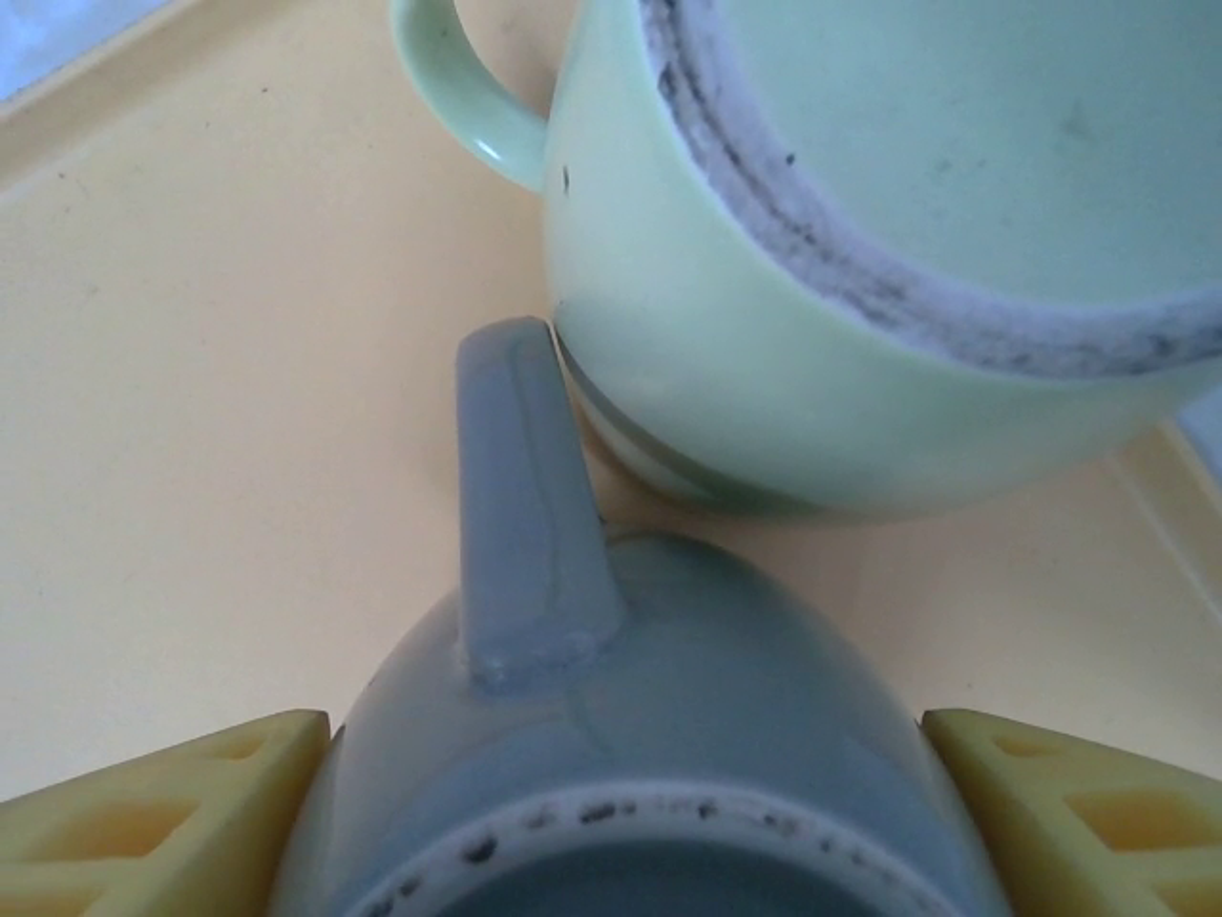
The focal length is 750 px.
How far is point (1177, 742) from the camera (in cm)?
14.6
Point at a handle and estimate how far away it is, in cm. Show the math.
Location: (493, 125)
Edges: (439, 115), (492, 75)
Size in pixels = √((492 - 439)² + (115 - 75)²) = 66 px
Actual size ≈ 1.2 cm
Distance from the camera = focal length · actual size / size in pixels = 750 · 1.2 / 66 = 13.6 cm
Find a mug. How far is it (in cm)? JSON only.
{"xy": [884, 253], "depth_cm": 4.7}
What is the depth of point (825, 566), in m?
0.15
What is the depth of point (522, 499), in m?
0.08
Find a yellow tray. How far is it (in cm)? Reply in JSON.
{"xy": [252, 249], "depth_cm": 15.0}
